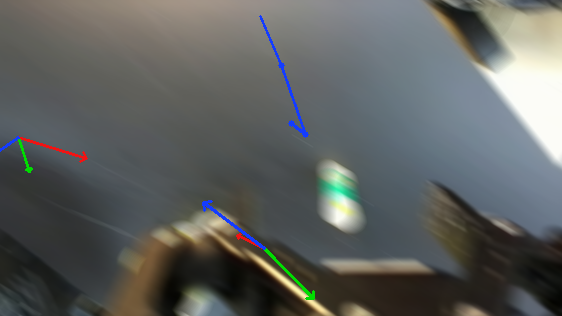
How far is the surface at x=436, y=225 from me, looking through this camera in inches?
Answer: Depth: 6.0 inches.
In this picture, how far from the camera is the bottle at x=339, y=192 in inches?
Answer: The bottle at x=339, y=192 sits about 13.7 inches away.
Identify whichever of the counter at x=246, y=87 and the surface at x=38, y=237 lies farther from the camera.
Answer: The more distant is the surface at x=38, y=237.
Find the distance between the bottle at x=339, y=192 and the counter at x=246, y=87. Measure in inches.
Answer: I get 7.1 inches.
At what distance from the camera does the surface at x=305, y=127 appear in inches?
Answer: Its depth is about 16.7 inches.
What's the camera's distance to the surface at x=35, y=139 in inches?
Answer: That's 18.8 inches.
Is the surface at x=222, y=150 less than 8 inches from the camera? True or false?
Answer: false
